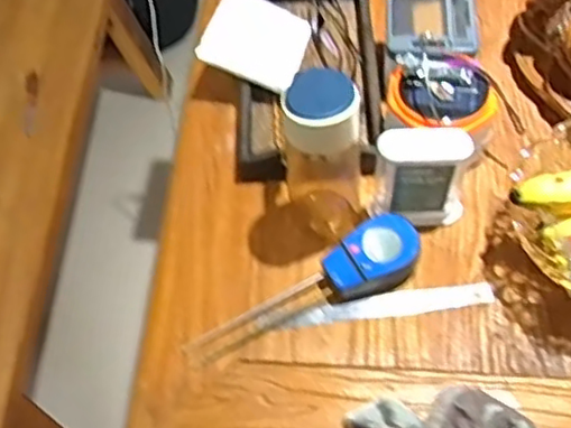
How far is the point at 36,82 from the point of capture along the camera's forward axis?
1256 mm

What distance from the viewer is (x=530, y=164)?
0.688 metres

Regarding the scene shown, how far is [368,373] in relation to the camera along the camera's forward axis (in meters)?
0.661

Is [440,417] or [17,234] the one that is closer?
[440,417]

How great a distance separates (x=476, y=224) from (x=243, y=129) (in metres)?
0.263

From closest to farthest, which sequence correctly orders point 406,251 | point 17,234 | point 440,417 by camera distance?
point 440,417, point 406,251, point 17,234

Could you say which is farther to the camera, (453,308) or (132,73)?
(132,73)

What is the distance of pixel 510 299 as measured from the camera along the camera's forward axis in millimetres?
689

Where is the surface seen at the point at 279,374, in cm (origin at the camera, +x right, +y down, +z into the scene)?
(-0.5, 14.8, 66.4)

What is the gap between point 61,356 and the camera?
61.31 inches

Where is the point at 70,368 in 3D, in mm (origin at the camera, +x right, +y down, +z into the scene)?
(-467, 334, 1559)

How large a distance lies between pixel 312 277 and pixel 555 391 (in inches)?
9.47

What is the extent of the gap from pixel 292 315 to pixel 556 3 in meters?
0.428

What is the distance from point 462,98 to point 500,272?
175 mm

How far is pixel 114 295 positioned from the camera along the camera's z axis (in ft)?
5.258

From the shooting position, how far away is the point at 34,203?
1.139 meters

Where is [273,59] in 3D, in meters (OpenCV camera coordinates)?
(-0.014, -0.176, 0.825)

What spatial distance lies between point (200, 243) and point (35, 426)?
1.830ft

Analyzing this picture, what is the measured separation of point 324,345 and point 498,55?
1.324 feet

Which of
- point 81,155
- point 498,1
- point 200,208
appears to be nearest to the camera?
point 200,208

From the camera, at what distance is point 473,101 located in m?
0.714

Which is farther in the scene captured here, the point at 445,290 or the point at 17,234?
the point at 17,234

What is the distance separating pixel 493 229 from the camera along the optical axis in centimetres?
72.8
